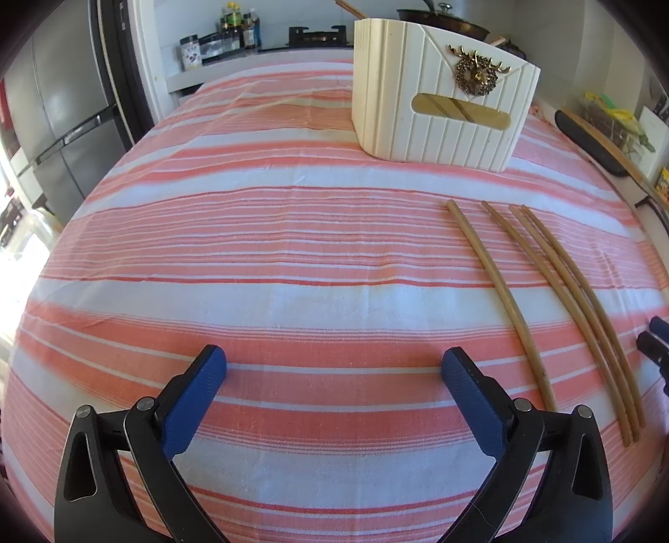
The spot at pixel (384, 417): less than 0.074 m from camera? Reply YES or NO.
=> NO.
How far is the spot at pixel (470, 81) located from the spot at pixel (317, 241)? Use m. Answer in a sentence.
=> The real-world distance between the spot at pixel (470, 81) and the spot at pixel (317, 241) is approximately 0.17 m.
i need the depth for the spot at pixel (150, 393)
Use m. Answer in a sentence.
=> Relative to the camera, the spot at pixel (150, 393) sits at a depth of 0.09 m.
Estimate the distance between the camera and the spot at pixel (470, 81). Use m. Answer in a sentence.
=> The camera is separated from the spot at pixel (470, 81) by 0.13 m.
